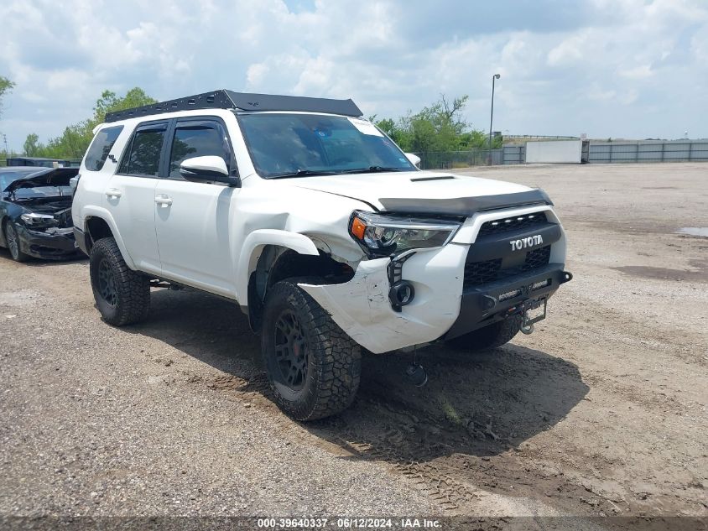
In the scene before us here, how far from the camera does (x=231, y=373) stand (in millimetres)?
5136

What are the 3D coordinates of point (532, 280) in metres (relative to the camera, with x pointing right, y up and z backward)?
(1.18, -0.10, -4.05)

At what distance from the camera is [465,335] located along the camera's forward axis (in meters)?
5.33

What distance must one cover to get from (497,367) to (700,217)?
38.2 ft

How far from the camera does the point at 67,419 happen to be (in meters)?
4.26

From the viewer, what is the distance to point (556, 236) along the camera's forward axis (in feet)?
14.4

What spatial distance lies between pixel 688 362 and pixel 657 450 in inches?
66.6

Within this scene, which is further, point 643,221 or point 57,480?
point 643,221

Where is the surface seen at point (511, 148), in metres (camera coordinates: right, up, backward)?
(15.78, 11.70, -61.54)

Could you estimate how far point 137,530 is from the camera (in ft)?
9.84

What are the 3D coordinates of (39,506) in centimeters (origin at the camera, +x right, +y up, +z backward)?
(-165, -126, -321)

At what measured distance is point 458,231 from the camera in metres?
3.56

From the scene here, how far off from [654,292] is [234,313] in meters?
5.03

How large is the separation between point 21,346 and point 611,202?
55.6ft

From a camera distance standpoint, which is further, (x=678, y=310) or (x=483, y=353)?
(x=678, y=310)

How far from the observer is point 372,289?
352cm

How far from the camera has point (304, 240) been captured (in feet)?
12.5

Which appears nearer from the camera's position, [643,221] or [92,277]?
[92,277]

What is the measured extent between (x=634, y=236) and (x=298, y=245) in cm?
992

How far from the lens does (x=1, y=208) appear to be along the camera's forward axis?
1134 centimetres

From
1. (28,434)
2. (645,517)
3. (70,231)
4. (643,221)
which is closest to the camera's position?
(645,517)

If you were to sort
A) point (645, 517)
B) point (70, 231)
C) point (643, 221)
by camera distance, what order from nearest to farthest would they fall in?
point (645, 517)
point (70, 231)
point (643, 221)

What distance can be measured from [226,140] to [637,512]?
372cm
